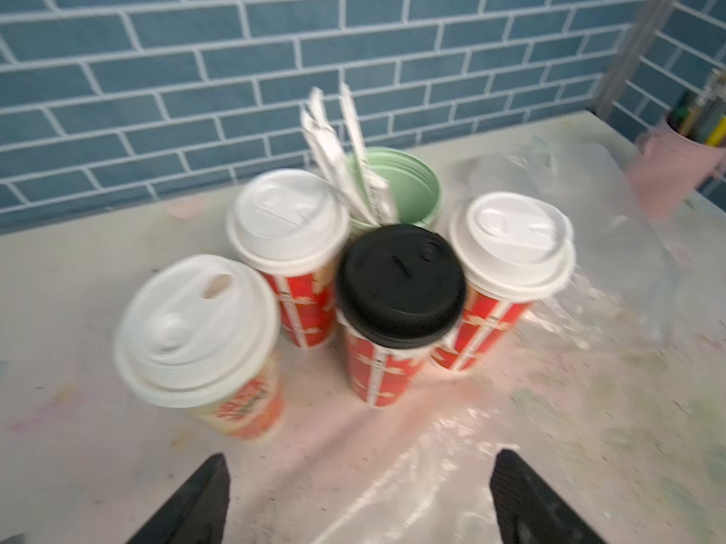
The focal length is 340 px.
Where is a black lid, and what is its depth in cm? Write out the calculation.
Position in the image: (400, 281)
Opposite edges: (337, 292), (465, 281)
Size in pixels = √((465 − 337)² + (292 − 281)²) = 128 px
True size ≈ 8.3 cm
Distance from the camera = focal length × true size ÷ size in pixels = 340 × 8.3 ÷ 128 = 22.0 cm
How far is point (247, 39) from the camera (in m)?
0.42
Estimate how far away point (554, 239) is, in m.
0.24
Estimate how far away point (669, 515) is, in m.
0.30
